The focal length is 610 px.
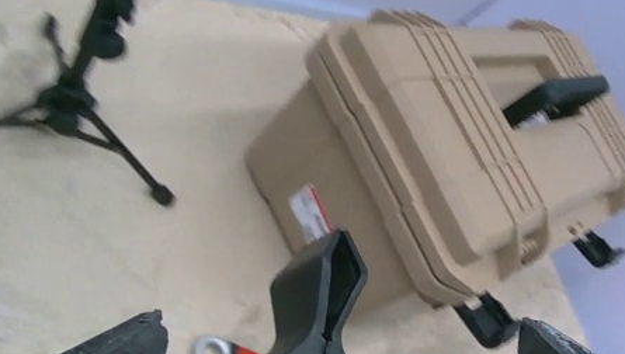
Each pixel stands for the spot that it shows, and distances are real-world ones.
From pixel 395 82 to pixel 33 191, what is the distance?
11.66 inches

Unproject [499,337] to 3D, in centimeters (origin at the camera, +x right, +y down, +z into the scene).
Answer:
(16.3, 14.0, 50.2)

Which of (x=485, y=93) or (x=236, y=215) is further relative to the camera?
(x=236, y=215)

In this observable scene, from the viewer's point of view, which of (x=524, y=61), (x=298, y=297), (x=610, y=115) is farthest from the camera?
(x=610, y=115)

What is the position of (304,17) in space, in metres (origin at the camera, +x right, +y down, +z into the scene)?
(-0.008, -0.204, 0.806)

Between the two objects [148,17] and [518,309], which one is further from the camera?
[518,309]

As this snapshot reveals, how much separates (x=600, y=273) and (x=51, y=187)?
748 mm

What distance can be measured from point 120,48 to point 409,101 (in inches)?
8.19

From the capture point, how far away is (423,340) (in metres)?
0.654

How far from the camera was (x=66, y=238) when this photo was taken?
492 mm

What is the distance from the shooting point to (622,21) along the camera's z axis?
2.742 feet

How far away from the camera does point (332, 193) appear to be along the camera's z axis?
53.5 centimetres

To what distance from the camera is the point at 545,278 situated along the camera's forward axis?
0.852 meters

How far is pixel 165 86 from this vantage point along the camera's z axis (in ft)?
2.040

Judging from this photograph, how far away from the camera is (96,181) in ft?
1.737

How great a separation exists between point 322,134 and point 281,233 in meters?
0.134

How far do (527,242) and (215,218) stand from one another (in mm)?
286

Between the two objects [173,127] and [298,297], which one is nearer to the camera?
[298,297]

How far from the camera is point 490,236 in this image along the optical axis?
0.443 meters

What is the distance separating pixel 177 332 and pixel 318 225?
0.154 meters

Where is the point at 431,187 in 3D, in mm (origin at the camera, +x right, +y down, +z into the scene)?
(91, 8, 451)

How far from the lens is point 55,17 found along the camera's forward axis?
1.931ft

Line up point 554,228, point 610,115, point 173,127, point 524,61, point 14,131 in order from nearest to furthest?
point 14,131 < point 554,228 < point 173,127 < point 524,61 < point 610,115
